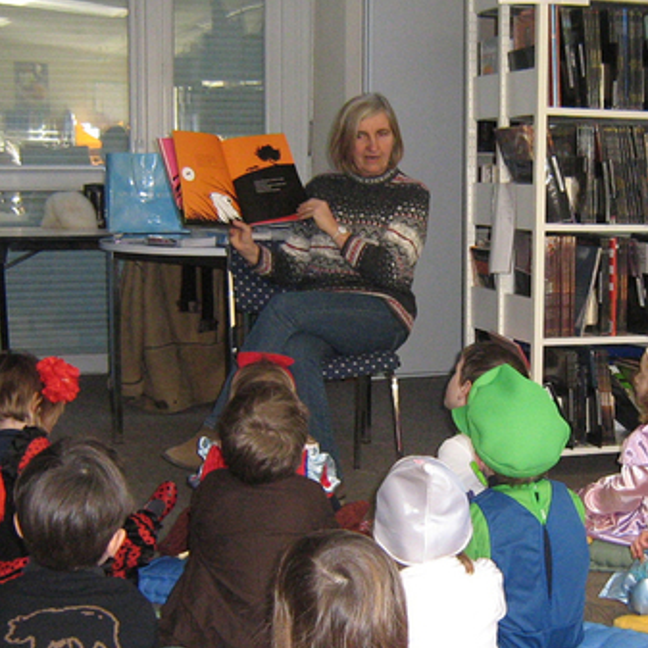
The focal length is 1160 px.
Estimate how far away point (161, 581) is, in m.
2.855
